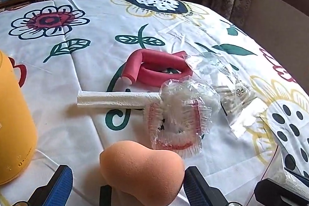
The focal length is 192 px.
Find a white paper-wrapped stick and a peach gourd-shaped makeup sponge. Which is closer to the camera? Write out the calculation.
White paper-wrapped stick: pixel (114, 101), depth ≈ 16.6 cm
Peach gourd-shaped makeup sponge: pixel (142, 174), depth ≈ 10.4 cm
Comparison: 10.4 < 16.6
Closer: peach gourd-shaped makeup sponge
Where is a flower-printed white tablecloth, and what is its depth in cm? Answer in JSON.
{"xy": [95, 31], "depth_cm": 26.7}
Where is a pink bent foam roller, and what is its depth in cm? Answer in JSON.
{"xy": [154, 68], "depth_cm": 19.9}
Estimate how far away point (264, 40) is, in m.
0.924
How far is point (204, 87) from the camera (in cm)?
14.9
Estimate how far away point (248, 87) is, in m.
0.198
